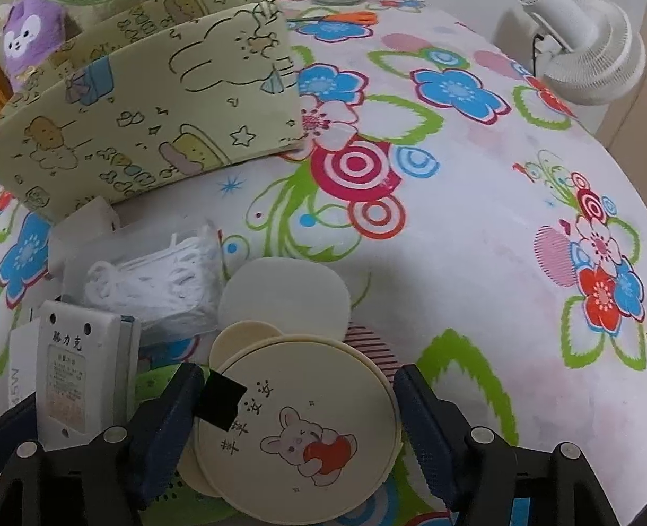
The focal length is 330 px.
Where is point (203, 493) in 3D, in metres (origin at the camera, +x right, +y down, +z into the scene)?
(-0.043, 0.084, 0.092)

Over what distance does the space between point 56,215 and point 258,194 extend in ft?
0.486

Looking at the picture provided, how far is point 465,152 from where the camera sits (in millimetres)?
188

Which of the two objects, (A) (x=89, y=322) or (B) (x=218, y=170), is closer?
(A) (x=89, y=322)

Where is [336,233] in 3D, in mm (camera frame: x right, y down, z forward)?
(7, -15, 164)

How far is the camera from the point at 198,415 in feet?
0.312

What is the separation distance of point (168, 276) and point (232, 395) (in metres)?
0.067

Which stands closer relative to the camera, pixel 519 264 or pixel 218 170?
pixel 519 264

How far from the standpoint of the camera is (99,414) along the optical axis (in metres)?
0.083

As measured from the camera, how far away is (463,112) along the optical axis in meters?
0.210

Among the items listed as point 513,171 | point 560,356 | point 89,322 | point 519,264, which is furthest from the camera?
point 513,171

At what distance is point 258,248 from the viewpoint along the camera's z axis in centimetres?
16.3

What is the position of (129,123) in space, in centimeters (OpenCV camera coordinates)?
(-10.0, -7.6, 13.8)

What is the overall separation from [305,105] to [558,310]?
211 mm

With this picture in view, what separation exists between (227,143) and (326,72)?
131mm

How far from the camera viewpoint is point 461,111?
210 millimetres

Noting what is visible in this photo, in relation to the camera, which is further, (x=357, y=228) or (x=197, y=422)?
(x=357, y=228)

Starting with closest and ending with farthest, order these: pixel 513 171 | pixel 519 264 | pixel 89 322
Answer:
pixel 89 322, pixel 519 264, pixel 513 171

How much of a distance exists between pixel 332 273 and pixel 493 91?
0.757 ft

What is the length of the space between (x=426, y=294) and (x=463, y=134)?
0.411 ft

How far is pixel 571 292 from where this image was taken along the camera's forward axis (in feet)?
0.456

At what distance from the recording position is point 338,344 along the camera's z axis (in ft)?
0.351

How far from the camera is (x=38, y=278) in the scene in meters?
0.168
